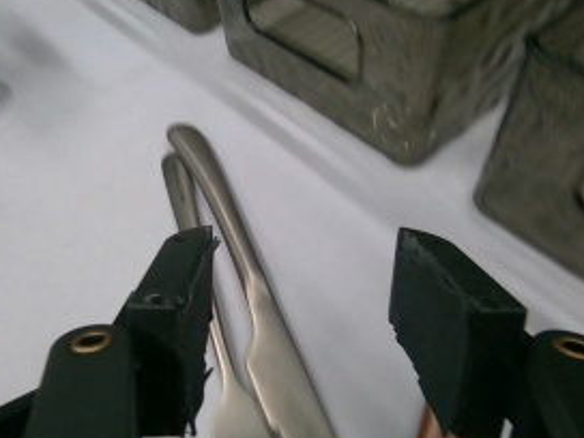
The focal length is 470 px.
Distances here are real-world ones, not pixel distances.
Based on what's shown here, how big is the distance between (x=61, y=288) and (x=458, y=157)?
0.635 feet

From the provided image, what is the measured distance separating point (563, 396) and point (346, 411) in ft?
0.37

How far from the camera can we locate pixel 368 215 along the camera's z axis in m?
0.21

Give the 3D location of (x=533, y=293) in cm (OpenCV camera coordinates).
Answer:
(9.1, 2.8, 18.3)

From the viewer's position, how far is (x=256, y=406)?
0.537 ft

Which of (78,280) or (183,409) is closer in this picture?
(183,409)

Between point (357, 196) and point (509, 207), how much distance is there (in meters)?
0.06

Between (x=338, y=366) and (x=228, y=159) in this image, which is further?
(x=228, y=159)

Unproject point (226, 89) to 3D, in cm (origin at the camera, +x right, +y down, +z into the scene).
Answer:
(-3.9, -7.7, 27.5)

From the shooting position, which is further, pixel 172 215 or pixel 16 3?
pixel 16 3

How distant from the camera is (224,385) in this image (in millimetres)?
171

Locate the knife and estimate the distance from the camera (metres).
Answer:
[265,325], 0.180 metres

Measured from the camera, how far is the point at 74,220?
22.6 centimetres

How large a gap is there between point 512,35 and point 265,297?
0.507ft

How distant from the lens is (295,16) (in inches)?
12.00

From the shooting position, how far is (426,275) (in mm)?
87

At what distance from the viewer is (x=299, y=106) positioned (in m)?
0.26

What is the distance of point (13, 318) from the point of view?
19.6cm
